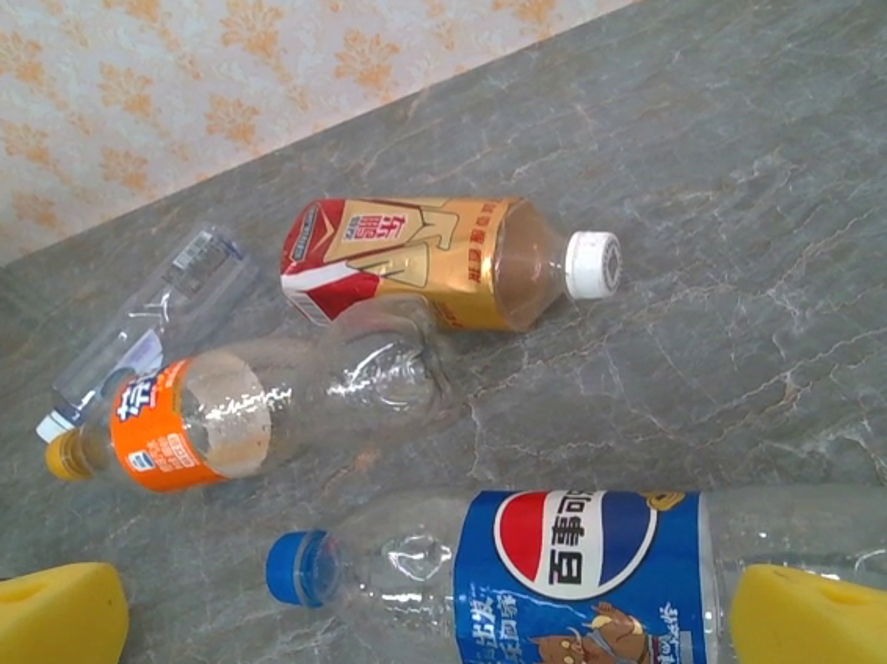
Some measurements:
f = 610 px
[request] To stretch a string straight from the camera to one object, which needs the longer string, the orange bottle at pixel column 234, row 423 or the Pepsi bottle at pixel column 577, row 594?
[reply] The orange bottle.
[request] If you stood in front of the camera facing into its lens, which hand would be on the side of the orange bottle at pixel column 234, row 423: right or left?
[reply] Right.
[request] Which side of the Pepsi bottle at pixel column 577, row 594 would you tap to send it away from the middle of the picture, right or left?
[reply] Left.
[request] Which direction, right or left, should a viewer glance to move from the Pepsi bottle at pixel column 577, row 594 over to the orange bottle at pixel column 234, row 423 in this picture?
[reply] Left.
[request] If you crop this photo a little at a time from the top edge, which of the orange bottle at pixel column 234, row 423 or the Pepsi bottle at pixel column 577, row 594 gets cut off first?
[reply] The orange bottle.
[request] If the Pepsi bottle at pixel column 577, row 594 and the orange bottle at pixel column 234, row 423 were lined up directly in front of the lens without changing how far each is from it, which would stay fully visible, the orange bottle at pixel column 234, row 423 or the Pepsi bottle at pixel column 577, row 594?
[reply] The Pepsi bottle.
